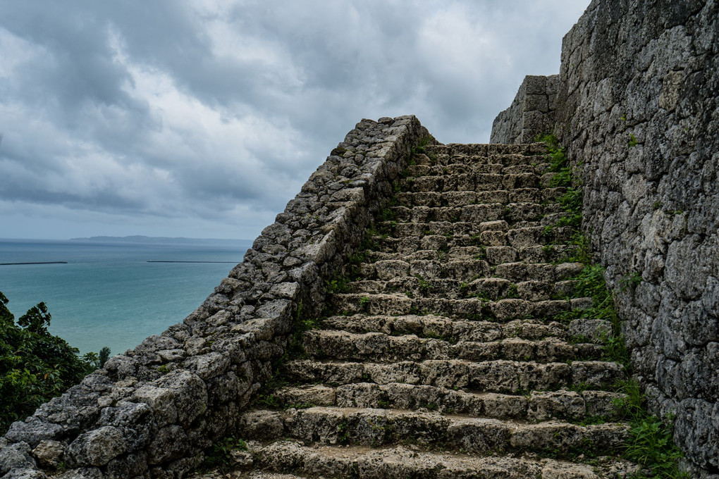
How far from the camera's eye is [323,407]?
3381 mm

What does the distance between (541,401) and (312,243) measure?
2.57 meters

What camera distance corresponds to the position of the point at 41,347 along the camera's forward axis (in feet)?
23.7

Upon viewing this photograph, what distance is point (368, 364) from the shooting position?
3.71 m

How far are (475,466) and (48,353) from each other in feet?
24.5

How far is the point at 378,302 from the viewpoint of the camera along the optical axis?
171 inches

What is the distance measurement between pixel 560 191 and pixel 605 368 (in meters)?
2.80

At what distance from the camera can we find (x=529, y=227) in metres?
5.16

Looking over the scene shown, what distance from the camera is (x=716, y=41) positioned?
268 cm

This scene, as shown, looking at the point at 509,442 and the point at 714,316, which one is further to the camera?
the point at 509,442

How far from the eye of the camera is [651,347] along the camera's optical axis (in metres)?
3.09

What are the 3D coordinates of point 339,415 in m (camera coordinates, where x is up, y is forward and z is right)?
(-1.33, 3.23, -0.15)

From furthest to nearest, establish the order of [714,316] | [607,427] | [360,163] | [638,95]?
[360,163] > [638,95] > [607,427] > [714,316]

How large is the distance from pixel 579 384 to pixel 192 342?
3058mm

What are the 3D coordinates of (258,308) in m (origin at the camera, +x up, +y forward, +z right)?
(-0.62, 3.88, -0.91)

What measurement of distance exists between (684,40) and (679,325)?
200 cm

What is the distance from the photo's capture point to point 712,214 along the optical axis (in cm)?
257

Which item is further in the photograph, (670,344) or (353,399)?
(353,399)

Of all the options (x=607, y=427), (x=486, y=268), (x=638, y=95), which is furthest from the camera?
(x=486, y=268)

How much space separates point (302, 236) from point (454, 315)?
71.6 inches

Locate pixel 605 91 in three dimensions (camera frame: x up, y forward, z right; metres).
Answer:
(1.54, 4.48, 2.56)

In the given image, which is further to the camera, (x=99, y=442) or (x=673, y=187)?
(x=673, y=187)

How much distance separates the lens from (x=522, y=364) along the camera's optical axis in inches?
137
